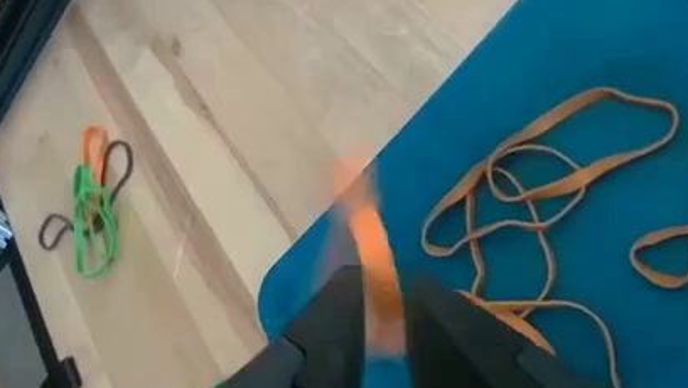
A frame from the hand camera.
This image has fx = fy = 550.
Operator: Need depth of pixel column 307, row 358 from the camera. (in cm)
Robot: 6.7 cm
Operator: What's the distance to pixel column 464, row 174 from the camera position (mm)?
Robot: 243 mm
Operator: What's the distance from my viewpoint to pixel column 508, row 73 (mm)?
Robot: 209 mm
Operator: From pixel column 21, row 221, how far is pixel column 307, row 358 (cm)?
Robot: 49.2 cm
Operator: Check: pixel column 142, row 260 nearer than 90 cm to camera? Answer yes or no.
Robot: yes
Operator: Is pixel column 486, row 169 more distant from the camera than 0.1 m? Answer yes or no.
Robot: yes
